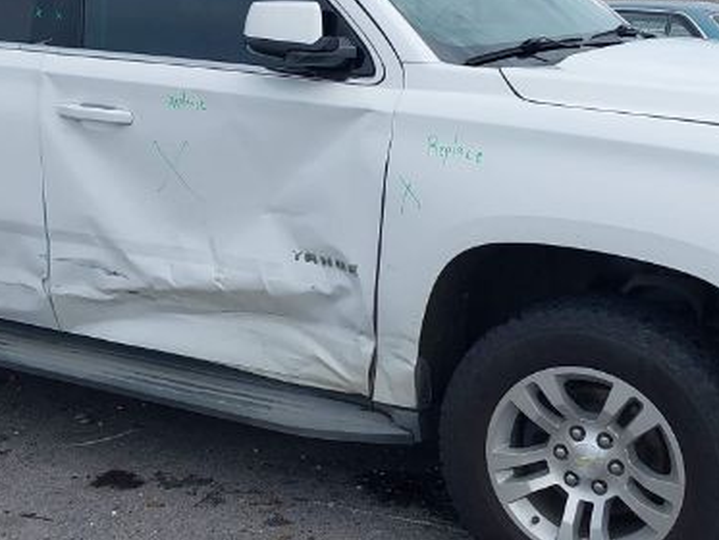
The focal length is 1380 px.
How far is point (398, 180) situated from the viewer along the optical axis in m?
3.88

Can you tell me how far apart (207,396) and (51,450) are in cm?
101

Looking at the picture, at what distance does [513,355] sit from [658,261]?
1.62ft

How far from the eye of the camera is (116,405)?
219 inches

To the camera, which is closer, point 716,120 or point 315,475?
point 716,120

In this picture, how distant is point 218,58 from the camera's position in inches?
168

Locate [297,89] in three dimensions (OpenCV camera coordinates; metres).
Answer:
(-0.18, -0.53, 4.06)

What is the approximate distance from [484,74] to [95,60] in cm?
136

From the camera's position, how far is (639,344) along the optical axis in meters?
3.58

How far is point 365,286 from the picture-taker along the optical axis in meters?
3.99

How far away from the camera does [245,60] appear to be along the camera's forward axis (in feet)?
13.8

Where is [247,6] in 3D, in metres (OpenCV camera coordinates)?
(-0.35, -0.82, 4.27)

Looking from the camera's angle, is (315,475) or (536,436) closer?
(536,436)

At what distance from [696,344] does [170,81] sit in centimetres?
179

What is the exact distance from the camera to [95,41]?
452 centimetres

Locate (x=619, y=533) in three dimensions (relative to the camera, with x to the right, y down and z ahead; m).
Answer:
(0.72, 0.72, 3.84)

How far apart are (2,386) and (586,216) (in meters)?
3.13

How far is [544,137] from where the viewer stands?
3669mm

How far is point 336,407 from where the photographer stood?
4.19 metres

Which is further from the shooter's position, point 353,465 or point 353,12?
point 353,465

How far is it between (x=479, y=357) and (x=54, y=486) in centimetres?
173
